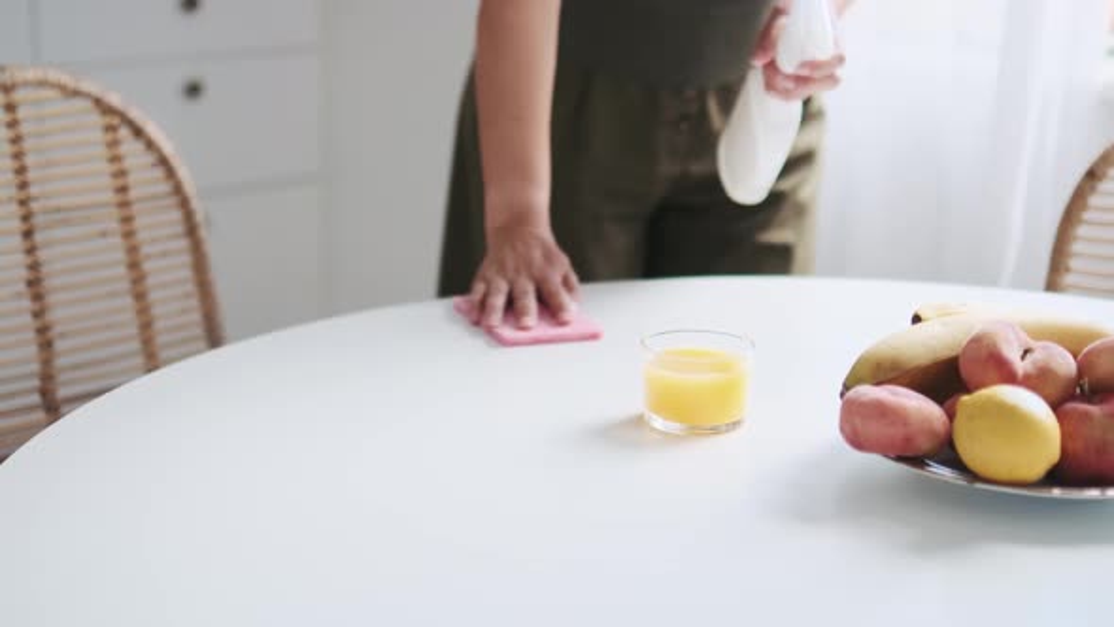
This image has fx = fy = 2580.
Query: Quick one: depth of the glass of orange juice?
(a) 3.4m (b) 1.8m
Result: (b) 1.8m
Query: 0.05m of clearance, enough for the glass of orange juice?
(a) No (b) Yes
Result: (a) No
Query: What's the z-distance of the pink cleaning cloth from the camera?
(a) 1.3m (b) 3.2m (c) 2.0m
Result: (c) 2.0m
